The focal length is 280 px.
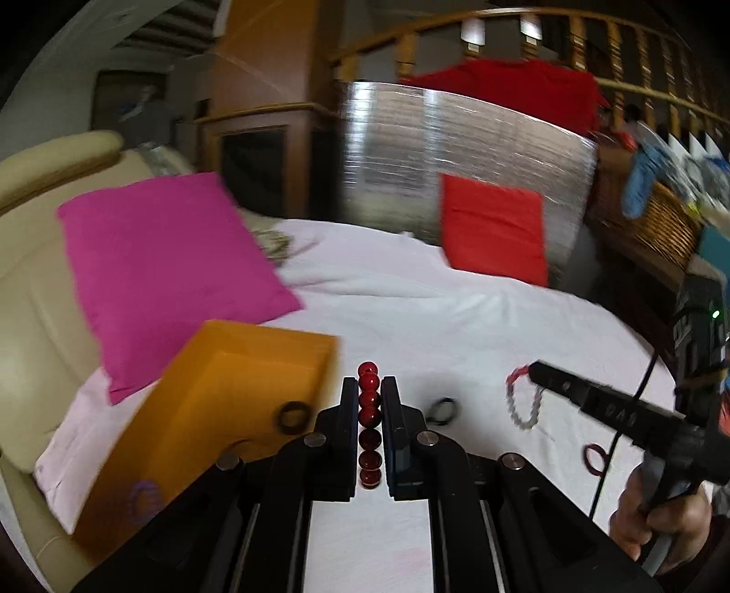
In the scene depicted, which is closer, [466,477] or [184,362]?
[466,477]

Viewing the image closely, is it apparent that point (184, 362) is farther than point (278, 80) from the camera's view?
No

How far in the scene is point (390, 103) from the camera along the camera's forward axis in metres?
0.788

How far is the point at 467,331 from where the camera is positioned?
0.485 metres

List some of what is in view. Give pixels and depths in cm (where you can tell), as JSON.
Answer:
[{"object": "orange box", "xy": [219, 401], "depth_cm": 31.0}, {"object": "red bead bracelet", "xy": [369, 410]}, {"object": "dark ring", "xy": [291, 417]}, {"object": "magenta cushion", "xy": [169, 269], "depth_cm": 33.9}, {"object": "dark bangle", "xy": [441, 410]}, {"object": "red cushion", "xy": [495, 228], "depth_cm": 82.7}]

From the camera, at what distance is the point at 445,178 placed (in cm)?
89.6

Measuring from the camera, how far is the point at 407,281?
2.026 feet

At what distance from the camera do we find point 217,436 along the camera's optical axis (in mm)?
265

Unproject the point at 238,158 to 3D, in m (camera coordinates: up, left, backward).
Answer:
(0.530, 0.429, -0.779)

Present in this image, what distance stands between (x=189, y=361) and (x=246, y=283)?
0.174m

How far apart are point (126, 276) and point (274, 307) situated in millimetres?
267

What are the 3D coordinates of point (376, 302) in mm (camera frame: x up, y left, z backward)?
(23, -24, -567)

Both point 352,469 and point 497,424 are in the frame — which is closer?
point 352,469

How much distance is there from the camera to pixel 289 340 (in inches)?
13.96

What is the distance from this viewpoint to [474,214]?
33.60 inches

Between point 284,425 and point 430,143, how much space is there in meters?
0.983

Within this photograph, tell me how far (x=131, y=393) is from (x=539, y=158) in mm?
1309

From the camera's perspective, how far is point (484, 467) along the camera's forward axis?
2.64 inches
